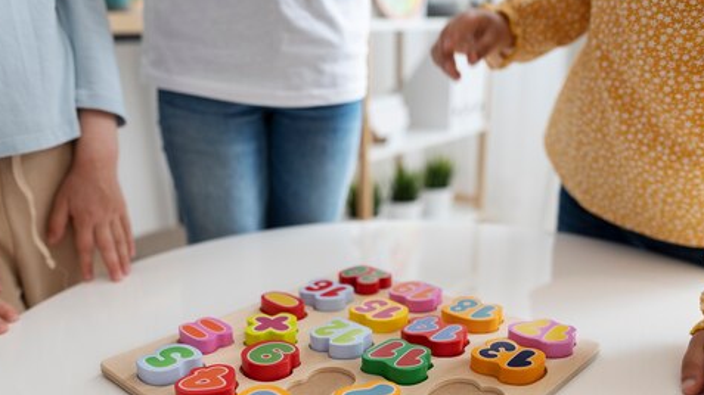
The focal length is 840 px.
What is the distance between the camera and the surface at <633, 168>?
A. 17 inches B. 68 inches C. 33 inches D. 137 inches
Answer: C.
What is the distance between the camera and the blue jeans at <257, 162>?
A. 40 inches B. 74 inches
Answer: A.
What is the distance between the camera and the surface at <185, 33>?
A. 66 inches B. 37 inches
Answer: B.
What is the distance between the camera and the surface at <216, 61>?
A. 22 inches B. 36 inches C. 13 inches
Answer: B.
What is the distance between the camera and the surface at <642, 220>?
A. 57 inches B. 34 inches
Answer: B.
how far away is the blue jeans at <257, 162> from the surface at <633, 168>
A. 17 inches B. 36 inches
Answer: A.
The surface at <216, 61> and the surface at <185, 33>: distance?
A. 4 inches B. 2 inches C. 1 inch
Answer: B.
